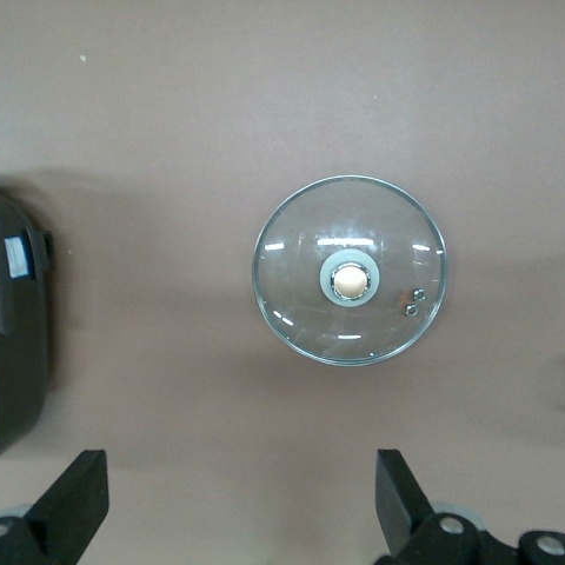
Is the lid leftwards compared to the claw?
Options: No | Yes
No
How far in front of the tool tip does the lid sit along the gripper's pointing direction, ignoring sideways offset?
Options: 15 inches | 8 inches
15 inches
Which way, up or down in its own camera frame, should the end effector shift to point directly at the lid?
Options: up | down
up
